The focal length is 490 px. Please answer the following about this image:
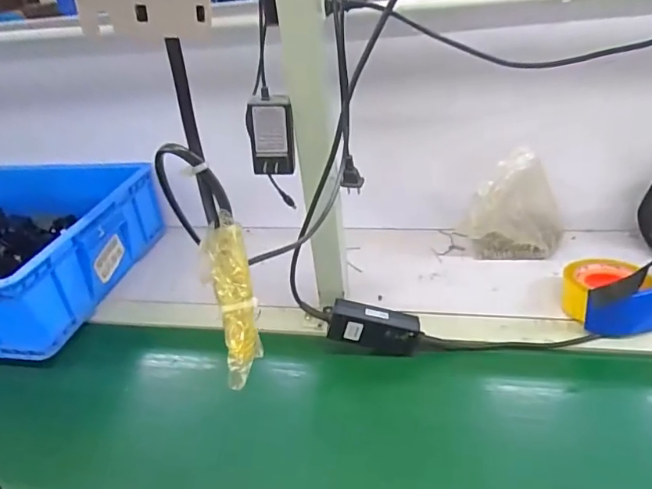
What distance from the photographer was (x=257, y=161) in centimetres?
56.8

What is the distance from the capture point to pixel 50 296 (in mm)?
709

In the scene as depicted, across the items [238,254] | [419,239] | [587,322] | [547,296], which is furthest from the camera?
[419,239]

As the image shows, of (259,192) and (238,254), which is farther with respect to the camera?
(259,192)

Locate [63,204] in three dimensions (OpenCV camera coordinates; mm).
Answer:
(-799, -123, 1507)

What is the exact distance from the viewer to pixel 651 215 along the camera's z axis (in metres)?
0.784

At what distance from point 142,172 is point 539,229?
71.3 cm

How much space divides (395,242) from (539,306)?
0.281m

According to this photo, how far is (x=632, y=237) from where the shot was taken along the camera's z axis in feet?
2.713

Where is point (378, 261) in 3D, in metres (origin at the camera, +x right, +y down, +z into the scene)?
(0.090, 0.029, 0.840)

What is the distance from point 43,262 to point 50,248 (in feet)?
0.074

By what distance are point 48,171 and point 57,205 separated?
0.347 feet

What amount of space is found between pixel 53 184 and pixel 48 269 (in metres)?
0.902

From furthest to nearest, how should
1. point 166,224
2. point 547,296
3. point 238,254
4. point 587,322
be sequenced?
point 166,224
point 547,296
point 587,322
point 238,254

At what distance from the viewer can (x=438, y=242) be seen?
884 mm

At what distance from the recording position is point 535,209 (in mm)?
771

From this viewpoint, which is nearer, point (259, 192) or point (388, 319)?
point (388, 319)

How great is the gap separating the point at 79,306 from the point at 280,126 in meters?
0.457

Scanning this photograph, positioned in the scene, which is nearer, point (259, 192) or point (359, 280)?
point (359, 280)

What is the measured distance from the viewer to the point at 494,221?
76.1 centimetres

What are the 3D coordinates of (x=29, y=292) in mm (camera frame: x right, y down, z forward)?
(-406, 66, 677)

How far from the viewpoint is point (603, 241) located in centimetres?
82.8

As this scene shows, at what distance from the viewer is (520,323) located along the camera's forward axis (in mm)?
691
